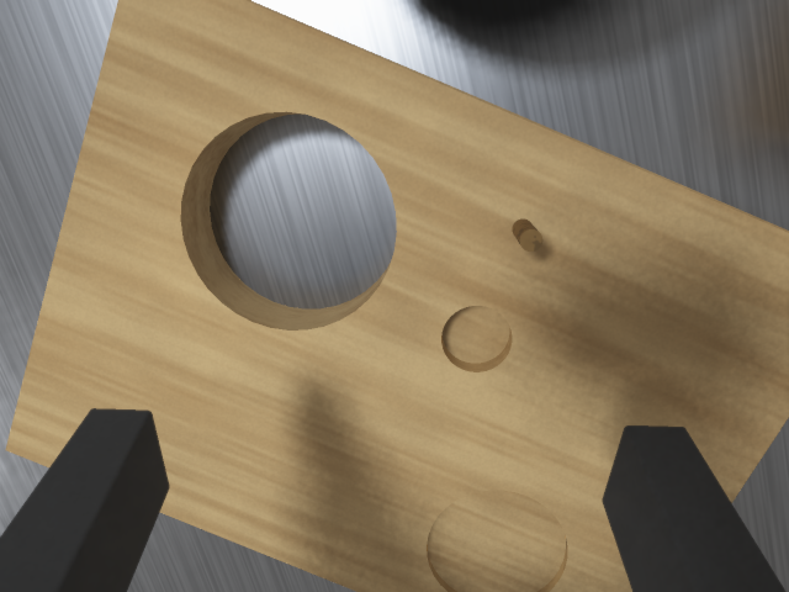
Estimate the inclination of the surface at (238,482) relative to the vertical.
90°
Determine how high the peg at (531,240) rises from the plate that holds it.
1.6 cm
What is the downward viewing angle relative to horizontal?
74°
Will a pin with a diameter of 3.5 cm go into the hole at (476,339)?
no
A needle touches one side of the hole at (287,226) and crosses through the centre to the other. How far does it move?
5.4 cm
